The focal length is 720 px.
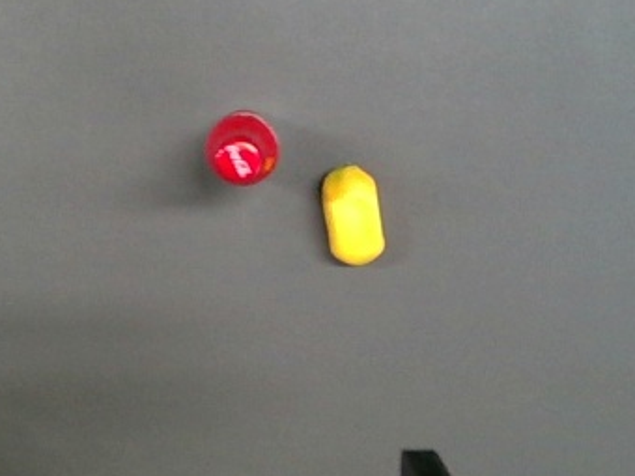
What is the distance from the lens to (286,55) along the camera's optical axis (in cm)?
59.5

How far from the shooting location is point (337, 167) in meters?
0.617

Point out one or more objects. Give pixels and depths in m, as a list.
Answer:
- bottle (243, 150): 0.428 m

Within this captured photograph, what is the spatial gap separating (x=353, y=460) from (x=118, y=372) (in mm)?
229

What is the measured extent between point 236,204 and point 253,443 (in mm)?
221

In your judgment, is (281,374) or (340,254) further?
(281,374)

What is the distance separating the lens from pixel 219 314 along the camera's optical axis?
633 mm

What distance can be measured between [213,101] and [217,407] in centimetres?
27.4

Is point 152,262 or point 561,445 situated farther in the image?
point 561,445

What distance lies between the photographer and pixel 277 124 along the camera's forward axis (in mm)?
605

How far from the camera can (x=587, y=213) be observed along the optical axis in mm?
645

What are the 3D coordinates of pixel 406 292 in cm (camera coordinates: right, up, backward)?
(7.5, -4.7, -64.4)

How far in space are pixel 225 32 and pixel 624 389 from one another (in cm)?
47.1

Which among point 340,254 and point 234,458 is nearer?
point 340,254

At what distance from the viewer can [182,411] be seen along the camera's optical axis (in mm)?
648

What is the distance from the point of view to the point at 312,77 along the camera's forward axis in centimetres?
60.1

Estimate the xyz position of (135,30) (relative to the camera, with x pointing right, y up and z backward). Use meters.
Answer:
(-0.151, 0.172, -0.579)

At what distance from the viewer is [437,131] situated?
2.032 ft
